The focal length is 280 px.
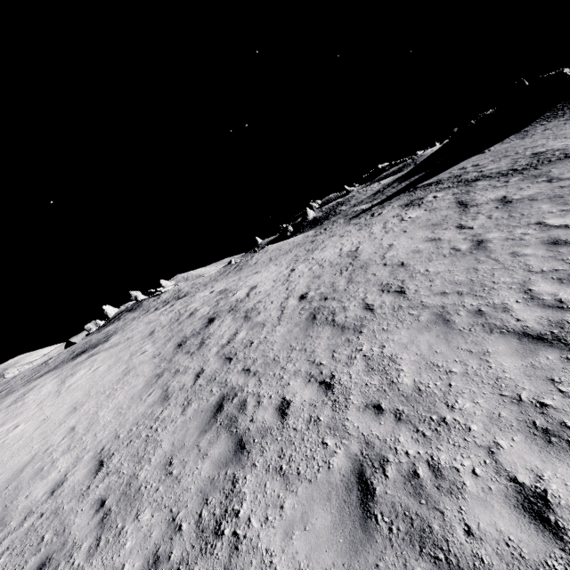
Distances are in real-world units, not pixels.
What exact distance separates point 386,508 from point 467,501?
37.8 inches

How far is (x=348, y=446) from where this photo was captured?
471 centimetres

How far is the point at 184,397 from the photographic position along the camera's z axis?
8.27 meters

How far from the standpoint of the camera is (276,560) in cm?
366

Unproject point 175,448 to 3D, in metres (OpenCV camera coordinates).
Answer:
(-2.47, 3.69, 6.44)

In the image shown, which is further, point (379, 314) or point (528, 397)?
point (379, 314)

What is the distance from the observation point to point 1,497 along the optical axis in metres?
7.04

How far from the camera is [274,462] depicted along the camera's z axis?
16.4 ft

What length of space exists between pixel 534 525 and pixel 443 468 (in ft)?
3.21

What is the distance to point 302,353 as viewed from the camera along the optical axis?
26.1 ft

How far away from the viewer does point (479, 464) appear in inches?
145

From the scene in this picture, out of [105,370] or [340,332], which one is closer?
[340,332]

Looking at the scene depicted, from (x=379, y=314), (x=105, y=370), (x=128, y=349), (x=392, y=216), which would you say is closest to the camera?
(x=379, y=314)

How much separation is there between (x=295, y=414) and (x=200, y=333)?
8.22 meters

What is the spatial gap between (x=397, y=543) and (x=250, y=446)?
3010 mm

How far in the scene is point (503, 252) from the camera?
823 cm

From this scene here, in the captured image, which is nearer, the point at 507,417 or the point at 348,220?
the point at 507,417

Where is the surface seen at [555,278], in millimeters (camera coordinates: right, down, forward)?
(5968, -147, 6293)

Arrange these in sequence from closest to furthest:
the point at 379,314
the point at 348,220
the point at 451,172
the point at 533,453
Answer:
the point at 533,453
the point at 379,314
the point at 451,172
the point at 348,220

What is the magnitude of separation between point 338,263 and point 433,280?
19.9ft

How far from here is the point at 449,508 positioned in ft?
11.2

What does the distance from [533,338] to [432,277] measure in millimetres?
3829

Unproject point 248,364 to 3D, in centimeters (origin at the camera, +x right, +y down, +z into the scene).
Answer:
(-108, 240, 857)
